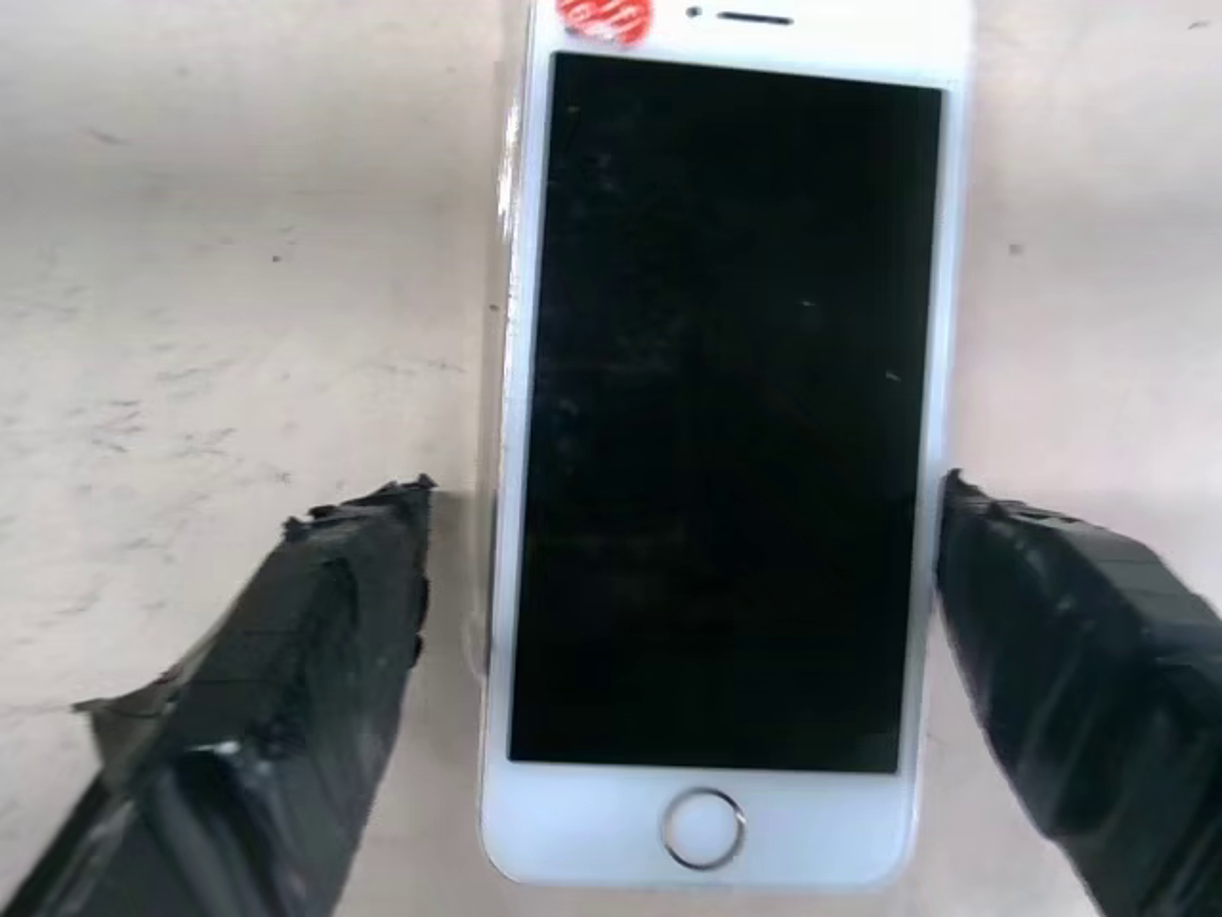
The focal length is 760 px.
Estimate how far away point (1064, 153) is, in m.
0.104
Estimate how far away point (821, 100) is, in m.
0.093
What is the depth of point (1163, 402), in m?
0.107
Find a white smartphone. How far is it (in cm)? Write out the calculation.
Position in the image: (736, 234)
Edge pixels: (501, 424), (941, 455)
Apparent size = sqrt((941 - 501)^2 + (455 - 424)^2) = 441 px
Real size ≈ 5.5 cm
Depth = focal length * real size / apparent size = 760 * 5.5 / 441 = 9.5 cm
